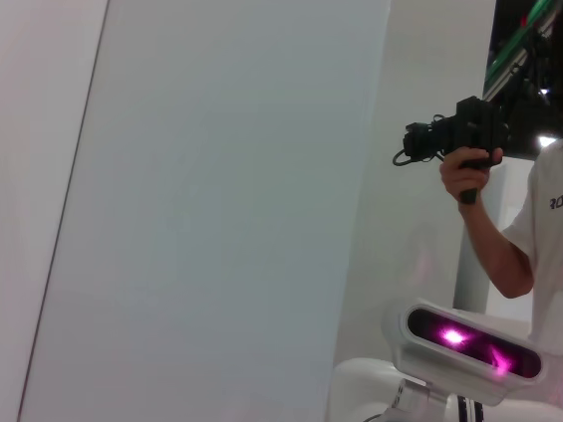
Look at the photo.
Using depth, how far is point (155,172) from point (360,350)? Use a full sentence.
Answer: Point (155,172) and point (360,350) are 1.176 meters apart.
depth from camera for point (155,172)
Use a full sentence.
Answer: From the viewpoint of this photo, point (155,172) is 0.790 meters away.
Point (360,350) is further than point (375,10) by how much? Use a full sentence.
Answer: The front-to-back separation from point (375,10) back to point (360,350) is 0.979 meters.
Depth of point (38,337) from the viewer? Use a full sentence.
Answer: The range from the camera to point (38,337) is 0.764 meters.
